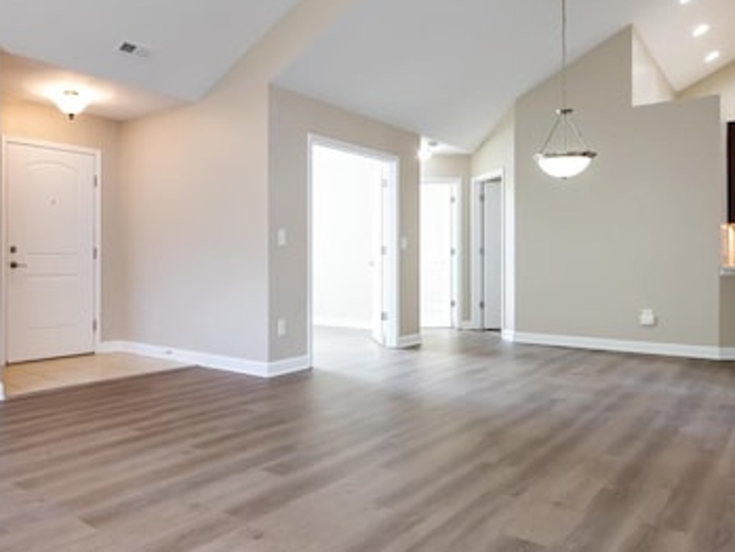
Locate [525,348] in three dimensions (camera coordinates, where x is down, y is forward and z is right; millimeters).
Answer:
(828, 7255, 1756)

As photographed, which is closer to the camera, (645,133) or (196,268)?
(196,268)

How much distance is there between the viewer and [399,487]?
2.81 meters

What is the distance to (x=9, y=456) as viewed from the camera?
290cm

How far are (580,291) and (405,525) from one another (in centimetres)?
561

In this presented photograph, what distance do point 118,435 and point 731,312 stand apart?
20.6 ft

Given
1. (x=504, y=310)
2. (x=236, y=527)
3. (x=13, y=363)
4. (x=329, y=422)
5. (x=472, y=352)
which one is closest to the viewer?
(x=236, y=527)

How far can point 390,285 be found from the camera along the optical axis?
22.6 ft

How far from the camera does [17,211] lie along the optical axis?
17.5 feet

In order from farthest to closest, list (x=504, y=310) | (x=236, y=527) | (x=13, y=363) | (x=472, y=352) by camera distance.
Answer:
1. (x=504, y=310)
2. (x=472, y=352)
3. (x=13, y=363)
4. (x=236, y=527)

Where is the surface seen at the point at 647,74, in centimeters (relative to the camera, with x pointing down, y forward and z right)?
(-251, 794, 340)

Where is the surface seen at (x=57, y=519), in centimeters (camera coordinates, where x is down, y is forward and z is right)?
(97, 224, -124)

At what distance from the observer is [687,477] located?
10.4 ft

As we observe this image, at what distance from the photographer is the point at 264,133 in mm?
5134

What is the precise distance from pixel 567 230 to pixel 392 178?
2.24m

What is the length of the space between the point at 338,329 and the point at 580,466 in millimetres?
5469

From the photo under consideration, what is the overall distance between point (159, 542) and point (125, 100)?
14.7 ft

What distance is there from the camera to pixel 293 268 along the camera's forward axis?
5.51m

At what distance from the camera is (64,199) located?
5712 millimetres

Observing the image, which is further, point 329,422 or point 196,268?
point 196,268

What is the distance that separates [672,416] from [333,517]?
2.94 m

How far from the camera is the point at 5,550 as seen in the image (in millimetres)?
1974
